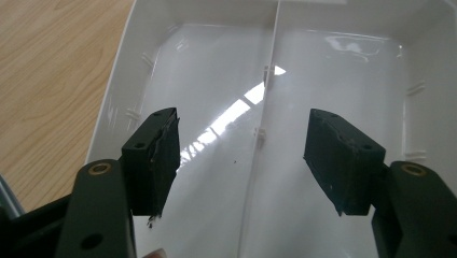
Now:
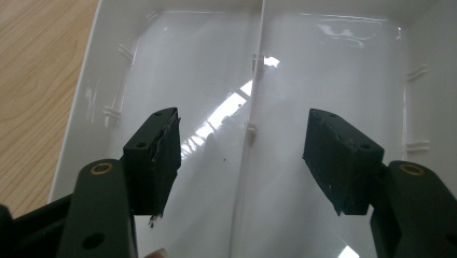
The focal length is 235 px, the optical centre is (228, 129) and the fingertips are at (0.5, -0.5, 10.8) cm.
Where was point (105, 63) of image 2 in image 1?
[129, 70]
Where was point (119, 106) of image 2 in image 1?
[139, 109]
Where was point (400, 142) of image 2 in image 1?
[400, 151]
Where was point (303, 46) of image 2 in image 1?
[311, 60]
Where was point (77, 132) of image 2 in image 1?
[103, 133]
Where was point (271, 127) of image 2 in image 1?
[279, 133]
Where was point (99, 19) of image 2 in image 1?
[128, 30]
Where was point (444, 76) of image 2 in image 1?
[441, 92]
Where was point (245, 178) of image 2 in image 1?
[254, 179]
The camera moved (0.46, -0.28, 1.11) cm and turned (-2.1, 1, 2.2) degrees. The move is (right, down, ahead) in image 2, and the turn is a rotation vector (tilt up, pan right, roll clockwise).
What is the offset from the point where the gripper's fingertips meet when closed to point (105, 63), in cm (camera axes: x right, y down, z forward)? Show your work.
In image 1: (129, 70)
Lens distortion: small
Corrected for the turn = (129, 70) rotated by (2.1, -1, -2.2) degrees = (121, 64)
Disparity in x = 121 − 105 = 16 px
Pixels from centre = 121 − 228 = -107 px
Depth = (focal length × move right − pixels from centre × move ahead) / disparity = (235 × 0.46 − (-107) × 1.11) / 16 = (108.1 − (-118.77)) / 16 = 226.87 / 16 = 14.2 cm
Right of the camera = (x − centre x) × depth / focal length = (105 − 228) × 14.2 / 235 = -7.4 cm
Down from the camera = (y − centre y) × depth / focal length = (63 − 129) × 14.2 / 235 = -4.0 cm
Offset = (right, down, depth) − fingertips = (-7.4, -4.0, 14.2) − (0.5, -0.5, 10.8) = (-7.9, -3.5, 3.4) cm
Between the fingers? no
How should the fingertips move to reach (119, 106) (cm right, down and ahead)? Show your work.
In image 1: (139, 109)
Lens distortion: small
Corrected for the turn = (139, 109) rotated by (2.1, -1, -2.2) degrees = (133, 104)
Disparity in x = 133 − 119 = 14 px
Pixels from centre = 133 − 228 = -95 px
Depth = (focal length × move right − pixels from centre × move ahead) / disparity = (235 × 0.46 − (-95) × 1.11) / 14 = (108.1 − (-105.45)) / 14 = 213.55 / 14 = 15.3 cm
Right of the camera = (x − centre x) × depth / focal length = (119 − 228) × 15.3 / 235 = -7.1 cm
Down from the camera = (y − centre y) × depth / focal length = (106 − 129) × 15.3 / 235 = -1.5 cm
Offset = (right, down, depth) − fingertips = (-7.1, -1.5, 15.3) − (0.5, -0.5, 10.8) = (-7.6, -1.0, 4.5) cm
Between the fingers? no
